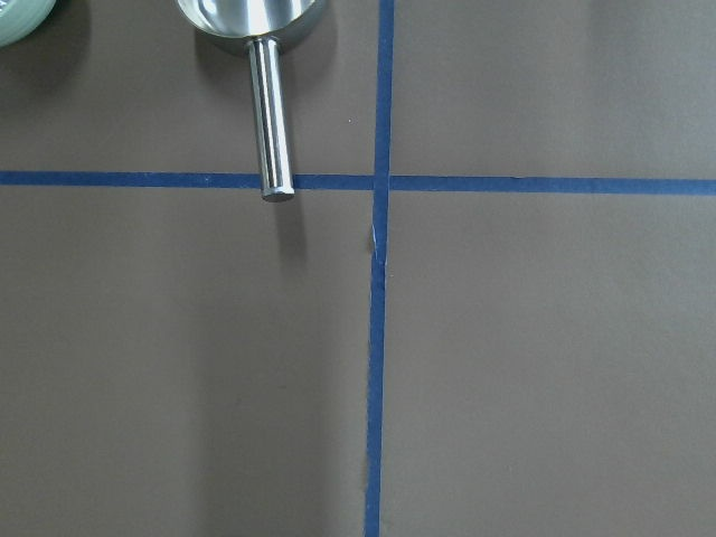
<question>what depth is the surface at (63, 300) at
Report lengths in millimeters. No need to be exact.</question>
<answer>approx. 356 mm</answer>
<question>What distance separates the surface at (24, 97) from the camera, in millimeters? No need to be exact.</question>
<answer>approx. 359 mm</answer>
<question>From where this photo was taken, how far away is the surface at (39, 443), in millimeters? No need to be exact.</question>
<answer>approx. 356 mm</answer>
